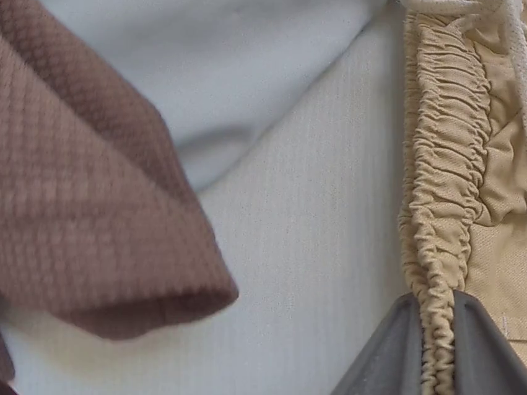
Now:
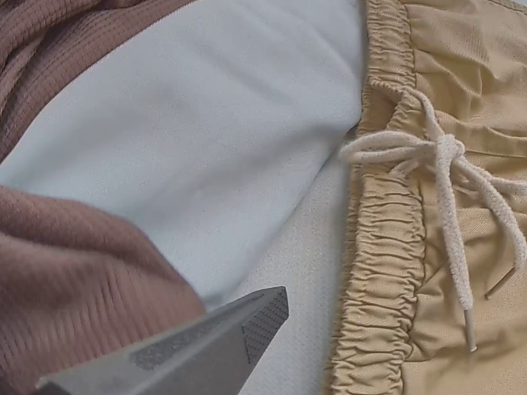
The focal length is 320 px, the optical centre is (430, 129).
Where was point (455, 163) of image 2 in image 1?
[507, 25]
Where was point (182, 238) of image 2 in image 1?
[212, 62]
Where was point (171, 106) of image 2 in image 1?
out of view
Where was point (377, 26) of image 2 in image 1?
out of view
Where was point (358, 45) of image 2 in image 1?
out of view
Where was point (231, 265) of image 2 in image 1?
[264, 101]
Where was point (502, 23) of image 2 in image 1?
out of view
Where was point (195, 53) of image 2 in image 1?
out of view
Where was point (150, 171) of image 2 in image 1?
out of view
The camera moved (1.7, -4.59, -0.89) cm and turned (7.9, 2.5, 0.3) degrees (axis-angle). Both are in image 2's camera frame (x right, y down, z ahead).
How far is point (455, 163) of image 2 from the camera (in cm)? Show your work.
Match in image 1: (507, 25)
Lens distortion: small
Corrected for the turn = (507, 25) rotated by (-7.9, -2.5, -0.3) degrees = (490, 72)
Shift in y = 72 - 163 = -91 px
Pixels from centre = 72 - 129 = -57 px
Depth = (focal length * move down - pixels from centre * move ahead) / shift = (320 * (-4.59) - (-57) * (-0.89)) / (-91) = (-1468.8 - 50.73) / (-91) = -1519.53 / (-91) = 16.7 cm
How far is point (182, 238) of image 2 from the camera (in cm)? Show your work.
Match in image 1: (212, 62)
Lens distortion: too large to triangulate
Depth ≈ 8.9 cm
